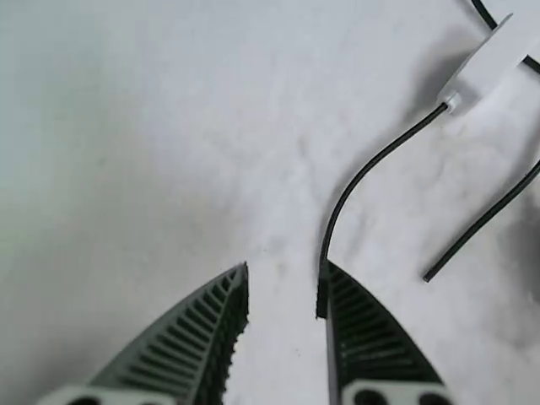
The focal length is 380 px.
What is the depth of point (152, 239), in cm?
19.5
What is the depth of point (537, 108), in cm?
20.6
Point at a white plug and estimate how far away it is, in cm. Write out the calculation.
Location: (510, 41)
Endpoints: (449, 107), (528, 23)
Apparent size = √((528 − 449)² + (107 − 23)²) = 115 px
Physical size ≈ 5.5 cm
Depth = focal length × physical size / apparent size = 380 × 5.5 / 115 = 18.2 cm
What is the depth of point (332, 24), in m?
0.223
